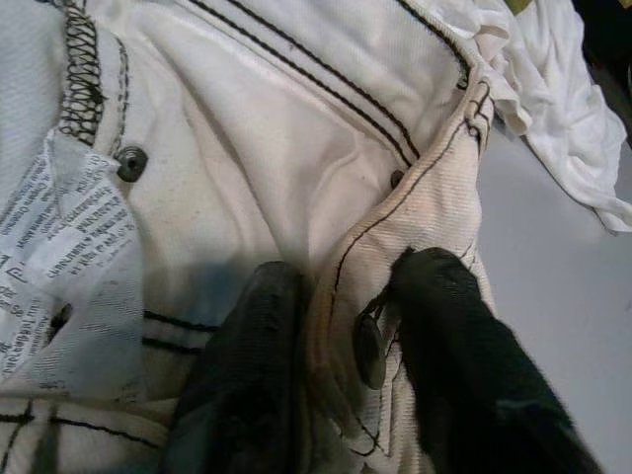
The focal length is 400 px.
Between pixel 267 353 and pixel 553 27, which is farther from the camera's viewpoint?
pixel 553 27

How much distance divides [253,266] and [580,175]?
0.35 m

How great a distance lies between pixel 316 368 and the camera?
78 mm

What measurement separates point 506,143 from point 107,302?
0.978 feet

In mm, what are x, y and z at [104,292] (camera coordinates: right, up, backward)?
(-40, -11, -76)

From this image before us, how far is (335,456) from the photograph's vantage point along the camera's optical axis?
0.08 m

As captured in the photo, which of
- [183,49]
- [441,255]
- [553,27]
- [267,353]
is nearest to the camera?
[267,353]

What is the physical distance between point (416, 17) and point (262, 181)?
0.198ft

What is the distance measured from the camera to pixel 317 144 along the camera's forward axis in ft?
0.38

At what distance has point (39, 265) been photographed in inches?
2.90

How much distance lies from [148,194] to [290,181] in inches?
1.45

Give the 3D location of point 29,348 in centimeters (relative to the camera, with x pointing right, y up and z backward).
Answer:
(-5.0, -2.0, -7.1)

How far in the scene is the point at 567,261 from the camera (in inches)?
11.54

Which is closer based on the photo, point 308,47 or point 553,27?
point 308,47

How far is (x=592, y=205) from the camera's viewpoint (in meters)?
0.35

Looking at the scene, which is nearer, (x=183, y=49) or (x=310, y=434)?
(x=310, y=434)

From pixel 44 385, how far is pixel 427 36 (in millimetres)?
117

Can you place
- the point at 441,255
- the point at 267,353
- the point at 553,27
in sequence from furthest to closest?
the point at 553,27
the point at 441,255
the point at 267,353

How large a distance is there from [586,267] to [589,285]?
0.057 ft

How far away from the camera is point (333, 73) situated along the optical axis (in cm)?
11.8

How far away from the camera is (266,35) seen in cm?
11.6

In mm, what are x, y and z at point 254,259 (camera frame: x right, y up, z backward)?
(-15, -6, -102)

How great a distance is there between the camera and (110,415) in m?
0.07
